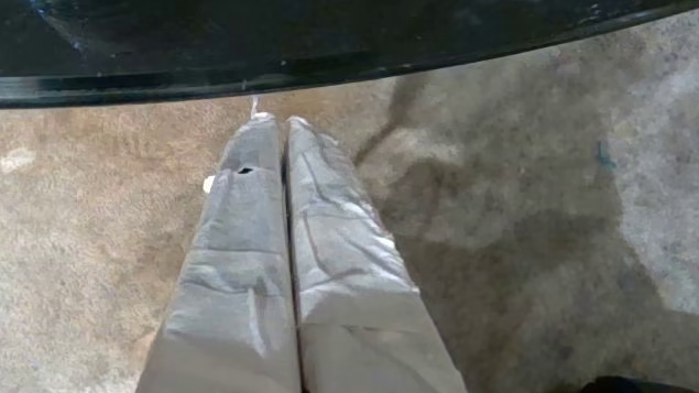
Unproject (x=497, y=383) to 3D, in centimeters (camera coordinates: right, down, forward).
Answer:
(11.4, 15.0, 60.7)

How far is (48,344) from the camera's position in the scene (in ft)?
1.740

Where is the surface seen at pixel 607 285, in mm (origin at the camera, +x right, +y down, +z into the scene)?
(201, 71, 621)

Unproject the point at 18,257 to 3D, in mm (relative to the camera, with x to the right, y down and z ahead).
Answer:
(-258, 48, 522)

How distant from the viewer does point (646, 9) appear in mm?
140

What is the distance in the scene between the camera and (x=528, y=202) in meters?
0.604

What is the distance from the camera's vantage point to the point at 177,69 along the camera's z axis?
12.1 cm

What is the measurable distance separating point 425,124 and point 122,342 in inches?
11.59

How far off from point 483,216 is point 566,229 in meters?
0.068

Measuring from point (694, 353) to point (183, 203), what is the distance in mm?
430

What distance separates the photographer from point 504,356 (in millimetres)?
607

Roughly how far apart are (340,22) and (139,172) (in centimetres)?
44.1

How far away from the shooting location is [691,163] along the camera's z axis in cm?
63.0

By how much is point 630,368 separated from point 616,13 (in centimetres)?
54.7

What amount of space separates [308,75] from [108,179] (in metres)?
0.443

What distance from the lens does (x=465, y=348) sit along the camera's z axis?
601 mm

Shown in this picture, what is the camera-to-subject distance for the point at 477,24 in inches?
5.25

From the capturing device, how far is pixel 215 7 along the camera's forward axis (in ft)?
0.402
